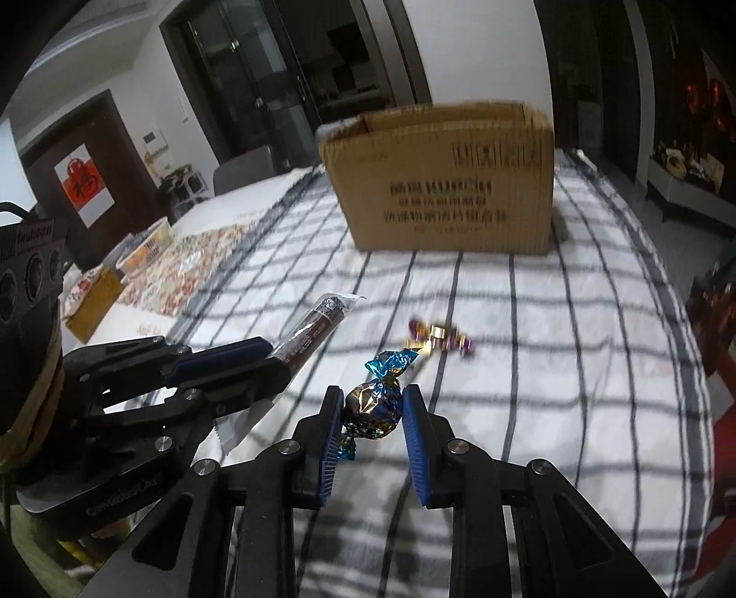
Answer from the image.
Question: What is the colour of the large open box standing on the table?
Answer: Brown

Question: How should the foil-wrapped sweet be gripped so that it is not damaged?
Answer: Gently, without crushing it

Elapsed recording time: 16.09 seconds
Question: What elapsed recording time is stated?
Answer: The stated elapsed recording time is 16.09 seconds.

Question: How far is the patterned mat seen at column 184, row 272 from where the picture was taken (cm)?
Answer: about 53.3 cm

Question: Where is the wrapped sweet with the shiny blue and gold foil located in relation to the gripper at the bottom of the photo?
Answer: The wrapped sweet is between the two jaws of the gripper.

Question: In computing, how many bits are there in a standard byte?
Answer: Eight bits

